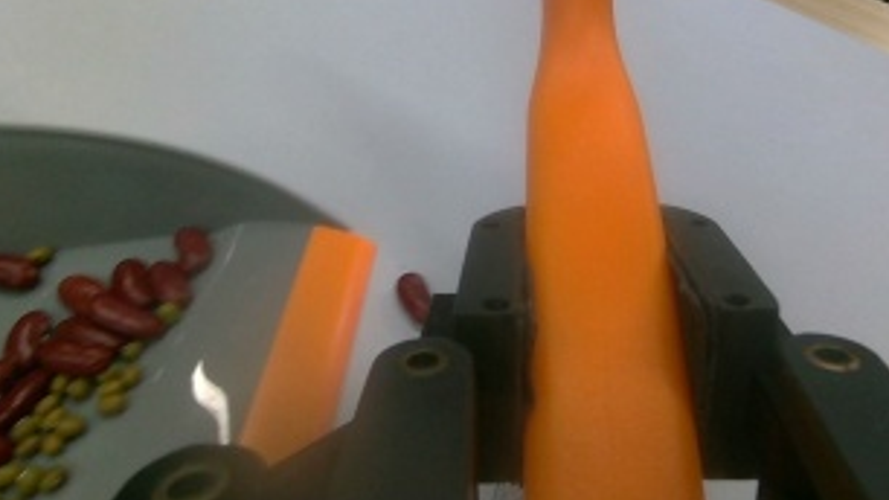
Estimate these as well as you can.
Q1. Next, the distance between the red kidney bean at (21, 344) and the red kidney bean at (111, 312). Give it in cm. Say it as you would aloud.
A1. Two centimetres.

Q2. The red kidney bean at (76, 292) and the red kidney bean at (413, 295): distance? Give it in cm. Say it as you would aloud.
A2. Eight centimetres.

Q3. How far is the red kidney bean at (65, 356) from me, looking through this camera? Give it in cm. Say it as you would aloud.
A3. Fourteen centimetres.

